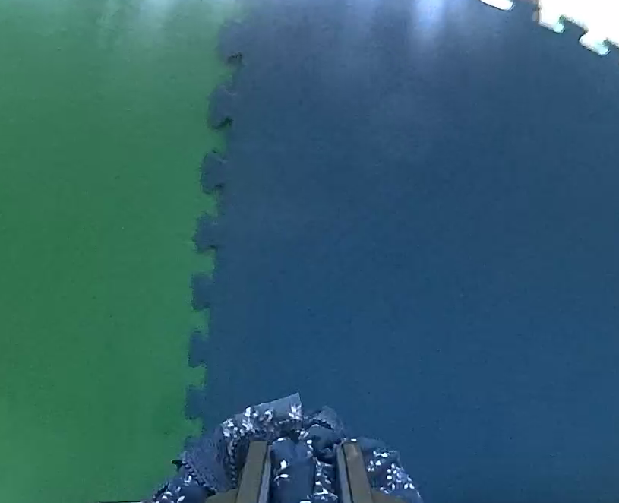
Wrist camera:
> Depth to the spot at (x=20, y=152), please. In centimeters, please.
Around 48.9 centimeters
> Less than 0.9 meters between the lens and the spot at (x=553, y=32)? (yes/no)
Yes
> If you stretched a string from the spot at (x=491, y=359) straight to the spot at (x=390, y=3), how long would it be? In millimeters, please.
Around 488 millimeters
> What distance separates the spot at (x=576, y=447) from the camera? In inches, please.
Around 26.6 inches
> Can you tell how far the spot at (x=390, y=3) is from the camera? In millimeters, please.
Around 471 millimeters
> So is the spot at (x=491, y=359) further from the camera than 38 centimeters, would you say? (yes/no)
Yes
